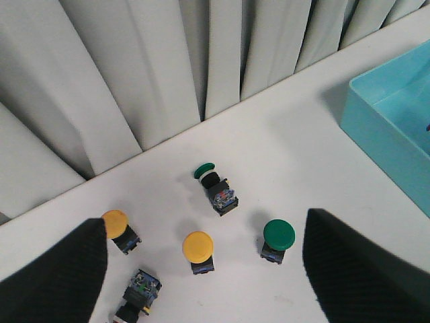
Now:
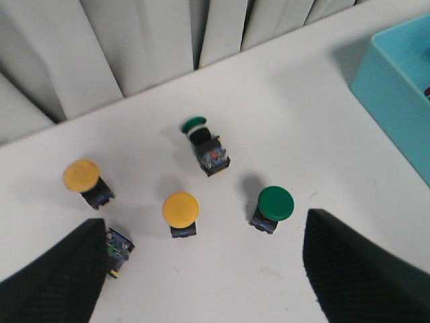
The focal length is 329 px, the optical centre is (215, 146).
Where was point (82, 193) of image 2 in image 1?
[114, 239]
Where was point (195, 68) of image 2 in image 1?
[201, 120]
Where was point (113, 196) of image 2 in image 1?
[139, 241]
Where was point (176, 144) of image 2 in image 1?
[190, 189]
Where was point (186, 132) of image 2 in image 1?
[198, 178]
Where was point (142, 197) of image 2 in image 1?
[164, 239]
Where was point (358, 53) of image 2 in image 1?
[344, 94]
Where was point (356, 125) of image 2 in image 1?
[349, 158]
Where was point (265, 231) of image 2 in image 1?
[275, 262]
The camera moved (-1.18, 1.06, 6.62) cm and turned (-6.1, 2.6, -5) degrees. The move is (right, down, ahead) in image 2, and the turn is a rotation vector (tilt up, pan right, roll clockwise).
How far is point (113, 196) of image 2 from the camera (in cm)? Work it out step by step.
In image 1: (139, 241)
Lens distortion: small
Corrected for the turn = (139, 241) rotated by (6.1, -2.6, 5) degrees = (119, 198)
Parallax in x = 119 − 113 = 6 px, too small to triangulate
Depth ≈ 42.4 cm
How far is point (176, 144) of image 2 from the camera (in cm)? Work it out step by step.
In image 1: (190, 189)
Lens distortion: small
Corrected for the turn = (190, 189) rotated by (6.1, -2.6, 5) degrees = (173, 151)
Parallax in y = 151 − 144 = 7 px, too small to triangulate
Depth ≈ 46.8 cm
